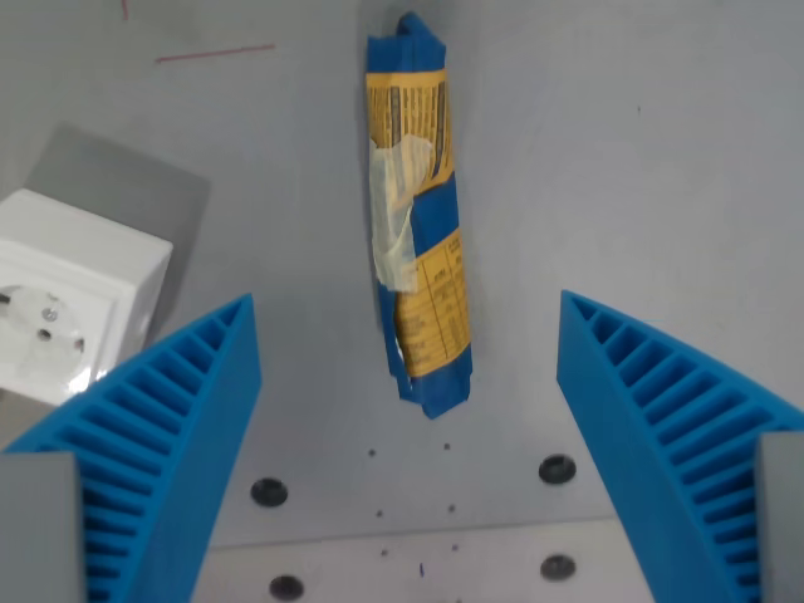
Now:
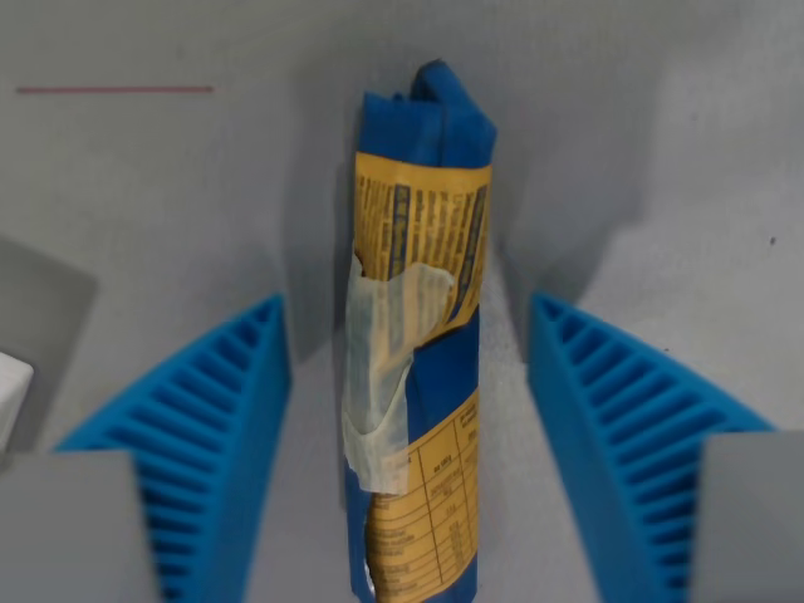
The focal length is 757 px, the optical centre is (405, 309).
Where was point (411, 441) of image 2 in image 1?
[417, 256]
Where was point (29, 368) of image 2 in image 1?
[170, 244]
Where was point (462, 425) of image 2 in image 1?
[451, 251]
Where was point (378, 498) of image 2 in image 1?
[400, 296]
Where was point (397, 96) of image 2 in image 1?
[388, 36]
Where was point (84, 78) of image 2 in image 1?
[195, 47]
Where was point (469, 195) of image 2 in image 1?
[434, 88]
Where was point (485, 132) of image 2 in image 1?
[438, 47]
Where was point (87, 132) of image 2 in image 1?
[198, 82]
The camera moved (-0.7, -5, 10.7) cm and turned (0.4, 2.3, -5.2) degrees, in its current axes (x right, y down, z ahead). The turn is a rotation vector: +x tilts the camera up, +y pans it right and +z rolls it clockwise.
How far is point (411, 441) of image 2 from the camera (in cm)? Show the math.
Match in image 1: (417, 256)
Lens distortion: small
Without the rotation = (417, 256) rotated by (-0.4, -2.3, 5.2) degrees = (391, 261)
Disparity in y = 261 - 441 = -180 px
Pixels from centre = 261 - 309 = -48 px
Depth = (focal length * move down - pixels from centre * move ahead) / disparity = (757 * (-5) - (-48) * 10.7) / (-180) = (-3785 - (-513.6)) / (-180) = -3271.4 / (-180) = 18.2 cm
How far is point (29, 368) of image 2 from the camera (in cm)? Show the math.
Match in image 1: (170, 244)
Lens distortion: small
Without the rotation = (170, 244) rotated by (-0.4, -2.3, 5.2) degrees = (143, 226)
Disparity in y = 226 - 368 = -142 px
Pixels from centre = 226 - 309 = -83 px
Depth = (focal length * move down - pixels from centre * move ahead) / disparity = (757 * (-5) - (-83) * 10.7) / (-142) = (-3785 - (-888.1)) / (-142) = -2896.9 / (-142) = 20.4 cm
